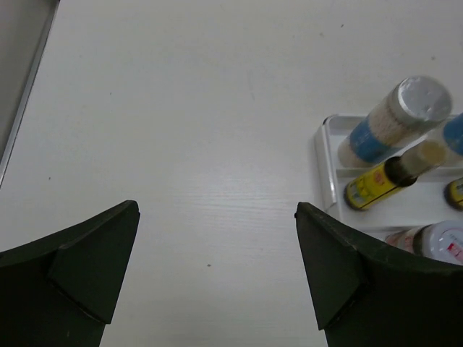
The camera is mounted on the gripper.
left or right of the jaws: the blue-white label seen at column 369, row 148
I'm going with right.
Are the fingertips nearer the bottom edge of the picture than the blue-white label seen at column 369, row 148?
Yes.
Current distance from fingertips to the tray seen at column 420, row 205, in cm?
approx 38.5 cm
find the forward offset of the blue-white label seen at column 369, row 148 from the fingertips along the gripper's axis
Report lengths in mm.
It's 170 mm.
